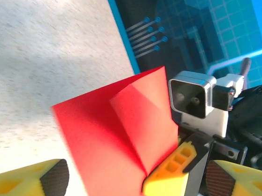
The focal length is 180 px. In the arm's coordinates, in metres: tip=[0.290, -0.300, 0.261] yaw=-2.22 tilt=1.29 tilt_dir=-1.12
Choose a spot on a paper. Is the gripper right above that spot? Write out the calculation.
Paper: at (111, 125)
Spot straight below the gripper: (81, 175)
Gap right in the picture ≈ 0.003 m
Gap up in the picture ≈ 0.030 m
Picture right, in the arm's axes = (cos(yaw), sin(yaw)) = (cos(-2.22), sin(-2.22)) = (-0.605, -0.797)
Picture up, in the arm's axes = (-sin(yaw), cos(yaw)) = (0.797, -0.605)
Move = gap right × picture right + gap up × picture up = 0.003 × (-0.605, -0.797) + 0.030 × (0.797, -0.605) = (0.022, -0.021) m
Goal = tip + move = (0.290, -0.300) + (0.022, -0.021) = (0.312, -0.321) m
Length of the move = √(0.022² + (-0.021)²) = 0.030 m
Lined up (within 0.02 m)? 0.030 ≥ 0.02, so no
